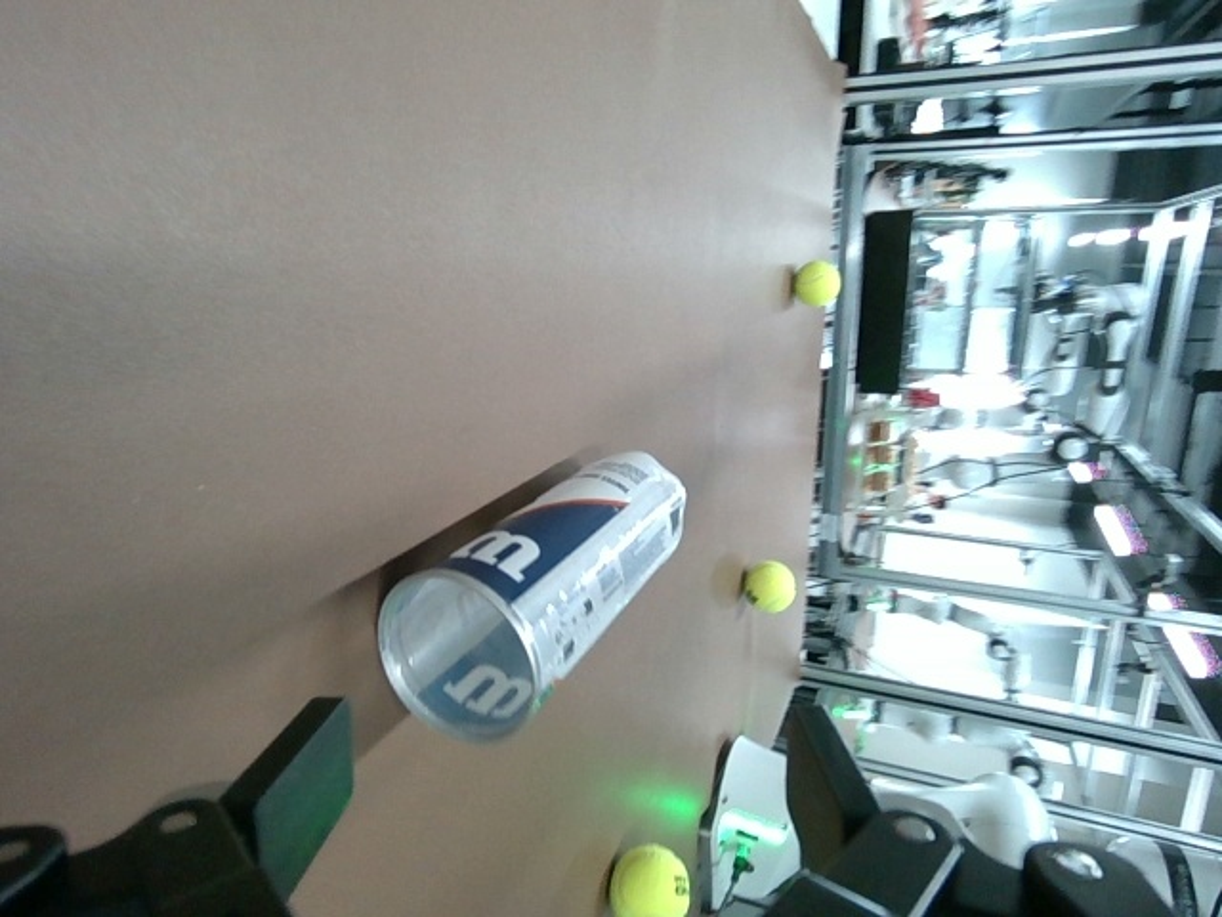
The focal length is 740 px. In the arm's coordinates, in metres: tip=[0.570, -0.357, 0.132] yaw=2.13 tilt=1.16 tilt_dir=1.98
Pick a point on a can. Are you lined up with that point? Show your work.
Can: at (533, 593)
Spot straight below the gripper: (160, 642)
Offset right in the picture: about 0.114 m
Offset up in the picture: about -0.019 m (measured parallel to the ground, though from here the point appears above the landing spot)
Picture right, in the arm's axes = (cos(yaw), sin(yaw)) = (cos(2.13), sin(2.13)) = (-0.531, 0.848)
Picture up, in the arm's axes = (-sin(yaw), cos(yaw)) = (-0.848, -0.531)
Move = offset right * picture right + offset up * picture up = 0.114 * (-0.531, 0.848) + (-0.019) * (-0.848, -0.531) = (-0.044, 0.107) m
Goal = tip + move = (0.570, -0.357) + (-0.044, 0.107) = (0.526, -0.250) m
Length of the move = sqrt((-0.044)^2 + 0.107^2) = 0.116 m
Lined up (within 0.02 m)? 0.116 >= 0.02, so no
